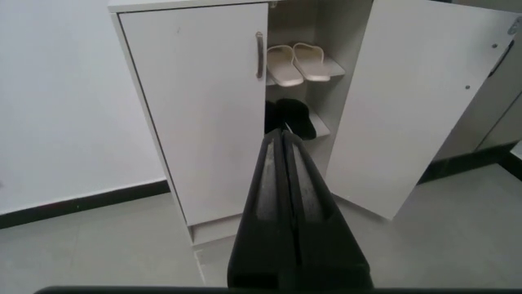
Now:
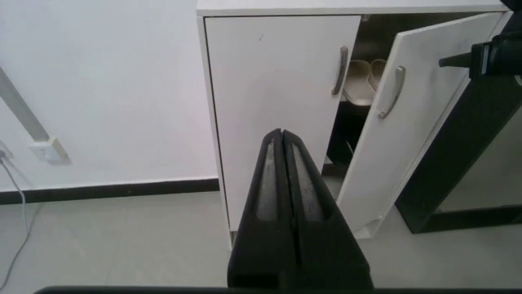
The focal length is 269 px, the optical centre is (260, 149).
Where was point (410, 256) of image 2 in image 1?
[359, 223]
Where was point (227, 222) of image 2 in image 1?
[182, 218]
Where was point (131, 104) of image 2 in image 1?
[66, 114]
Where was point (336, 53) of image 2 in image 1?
[252, 39]
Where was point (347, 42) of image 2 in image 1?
[261, 27]
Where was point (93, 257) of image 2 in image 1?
[44, 280]
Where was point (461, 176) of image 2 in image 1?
hidden
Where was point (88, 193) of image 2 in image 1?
[31, 215]
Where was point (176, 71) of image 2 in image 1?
[109, 75]
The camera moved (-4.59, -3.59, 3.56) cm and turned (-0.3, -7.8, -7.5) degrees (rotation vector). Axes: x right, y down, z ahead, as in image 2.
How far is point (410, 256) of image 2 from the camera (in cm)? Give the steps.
Same point in image 1: (359, 223)
Lens distortion: small
Without the rotation = (359, 223) rotated by (0.3, 7.8, 7.5) degrees = (391, 241)
Parallax in x = 391 - 410 = -19 px
Pixels from centre = 391 - 260 = 131 px
Depth = (focal length · move right - pixels from centre · move ahead) / parallax = (269 · (-4.59) - 131 · 3.56) / (-19) = (-1234.71 - 466.36) / (-19) = -1701.07 / (-19) = 89.5 cm
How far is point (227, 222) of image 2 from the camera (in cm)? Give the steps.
Same point in image 1: (182, 218)
Lens distortion: small
Without the rotation = (182, 218) rotated by (0.3, 7.8, 7.5) degrees = (213, 206)
Parallax in y = 206 - 222 = -16 px
Pixels from centre = 206 - 149 = 57 px
Depth = (focal length · move down - pixels from centre · move ahead) / parallax = (269 · (-3.59) - 57 · 3.56) / (-16) = (-965.71 - 202.92) / (-16) = -1168.63 / (-16) = 73.0 cm
